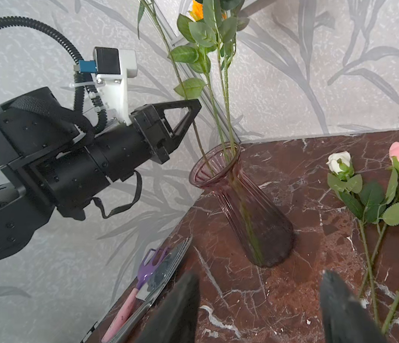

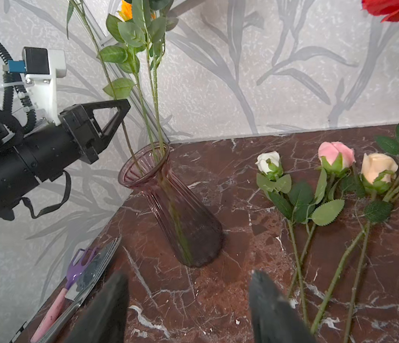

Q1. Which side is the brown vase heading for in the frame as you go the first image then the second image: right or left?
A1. left

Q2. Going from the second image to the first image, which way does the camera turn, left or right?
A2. left

